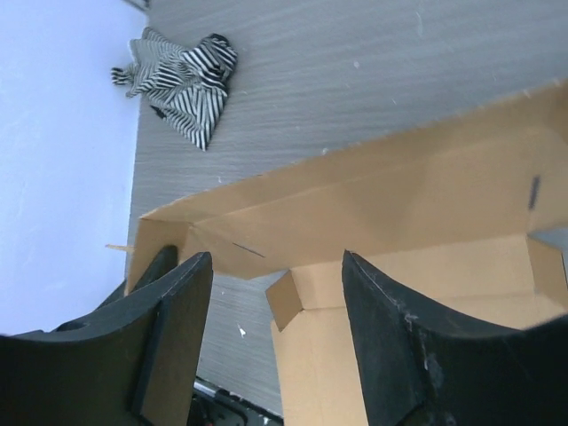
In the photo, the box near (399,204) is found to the right of the gripper.
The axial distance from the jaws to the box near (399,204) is 4 in.
